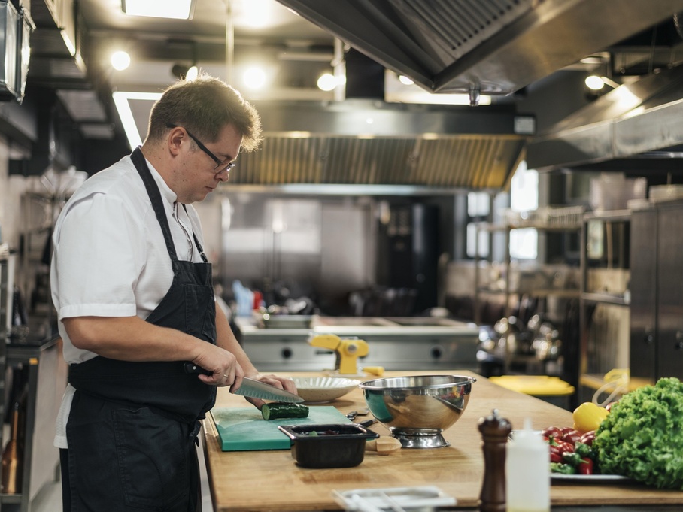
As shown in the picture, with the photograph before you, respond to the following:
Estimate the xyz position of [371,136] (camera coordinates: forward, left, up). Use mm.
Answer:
(5052, -188, 757)

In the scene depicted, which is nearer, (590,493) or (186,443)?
(590,493)

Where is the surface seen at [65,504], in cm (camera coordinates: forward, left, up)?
(215, 74, -66)

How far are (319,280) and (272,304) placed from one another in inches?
156

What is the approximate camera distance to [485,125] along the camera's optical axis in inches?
206

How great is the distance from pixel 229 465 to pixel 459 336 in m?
3.76

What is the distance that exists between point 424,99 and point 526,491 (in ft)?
14.0

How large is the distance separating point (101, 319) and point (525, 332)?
559 centimetres

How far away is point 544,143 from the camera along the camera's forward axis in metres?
3.68

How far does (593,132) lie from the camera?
10.5 ft

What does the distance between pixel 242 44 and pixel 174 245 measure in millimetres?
4526

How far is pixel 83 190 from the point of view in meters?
1.99

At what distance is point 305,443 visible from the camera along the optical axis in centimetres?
175

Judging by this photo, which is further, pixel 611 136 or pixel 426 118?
pixel 426 118

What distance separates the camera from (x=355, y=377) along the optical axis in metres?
3.25

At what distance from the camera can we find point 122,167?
83.0 inches

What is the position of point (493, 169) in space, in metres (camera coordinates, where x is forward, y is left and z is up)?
(5.68, -1.09, 0.62)

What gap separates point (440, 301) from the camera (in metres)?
13.0

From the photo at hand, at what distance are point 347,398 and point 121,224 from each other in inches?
45.4

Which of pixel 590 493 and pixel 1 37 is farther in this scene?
pixel 1 37

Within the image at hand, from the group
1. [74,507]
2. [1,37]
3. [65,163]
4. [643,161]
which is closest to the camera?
[74,507]

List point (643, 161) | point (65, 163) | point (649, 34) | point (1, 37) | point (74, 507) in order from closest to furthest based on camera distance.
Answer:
point (74, 507)
point (1, 37)
point (643, 161)
point (649, 34)
point (65, 163)

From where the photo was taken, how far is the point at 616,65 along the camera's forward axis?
20.8ft
